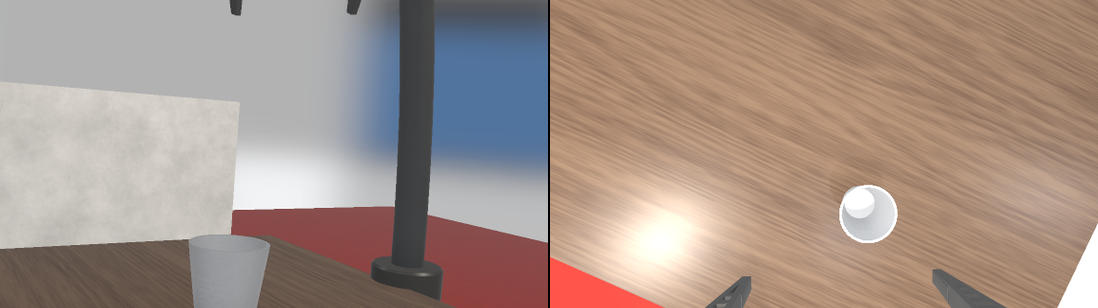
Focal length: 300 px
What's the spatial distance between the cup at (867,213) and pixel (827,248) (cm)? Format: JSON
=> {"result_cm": 8.1}
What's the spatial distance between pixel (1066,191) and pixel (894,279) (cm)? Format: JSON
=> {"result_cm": 30.1}
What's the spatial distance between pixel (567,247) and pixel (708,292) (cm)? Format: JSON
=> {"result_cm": 21.7}
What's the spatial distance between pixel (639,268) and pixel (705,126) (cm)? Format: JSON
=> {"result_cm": 23.5}
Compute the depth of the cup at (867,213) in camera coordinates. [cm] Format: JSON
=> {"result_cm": 44.7}
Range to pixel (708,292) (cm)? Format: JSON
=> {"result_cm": 44.6}
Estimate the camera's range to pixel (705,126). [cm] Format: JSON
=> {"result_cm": 44.1}
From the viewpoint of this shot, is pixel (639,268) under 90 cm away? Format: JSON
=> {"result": true}
